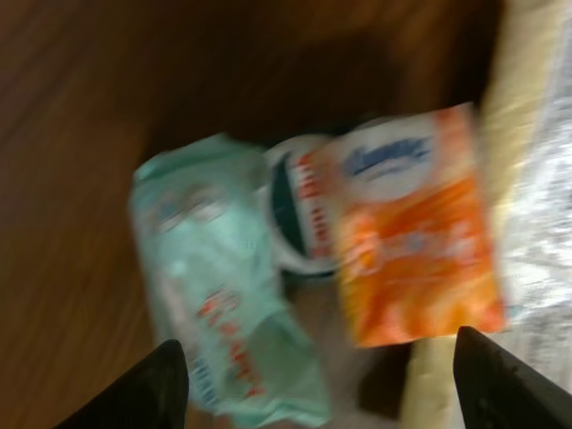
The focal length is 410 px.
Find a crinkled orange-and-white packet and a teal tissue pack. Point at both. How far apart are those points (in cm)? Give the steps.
Crinkled orange-and-white packet: at (412, 244), depth ≈ 12.8 cm
Teal tissue pack: at (219, 310), depth ≈ 15.5 cm
Gap across the image ≈ 7.2 cm
Depth gap = 15.5 − 12.8 = 2.7 cm
Straight-line distance = √(gap across the image² + depth gap²) = √(7.2² + 2.7²) = 7.7 cm
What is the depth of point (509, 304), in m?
0.16
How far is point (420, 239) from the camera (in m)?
0.13
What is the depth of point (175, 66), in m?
0.18
